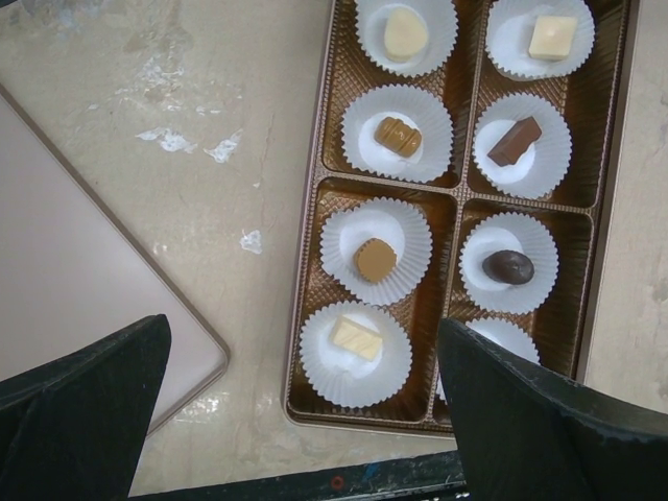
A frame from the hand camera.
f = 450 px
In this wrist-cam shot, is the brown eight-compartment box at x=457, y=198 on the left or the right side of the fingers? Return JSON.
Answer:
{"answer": "right"}
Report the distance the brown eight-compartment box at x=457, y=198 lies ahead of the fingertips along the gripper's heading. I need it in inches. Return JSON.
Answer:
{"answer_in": 5.5}
